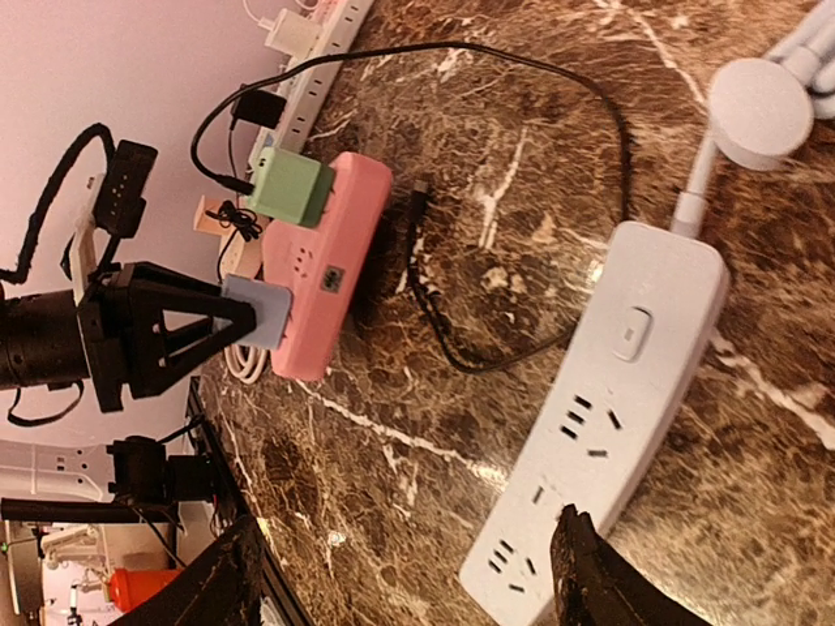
Should the photographer's focus distance for the white power strip at (639, 342) be set farther or nearer compared with that for the socket strip at (305, 91)?

Nearer

If something moved straight from the lens to each object at the same pace, which trip, to the socket strip at (305, 91) or the white power strip at (639, 342), would be slower?

The socket strip

If the camera were rotated 180 degrees about its viewing axis, would the white power strip at (639, 342) appear to the left of the gripper?

Yes

Suppose someone at the camera is told the socket strip at (305, 91) is rightward of the white power strip at (639, 342). Were they told the truth?

No

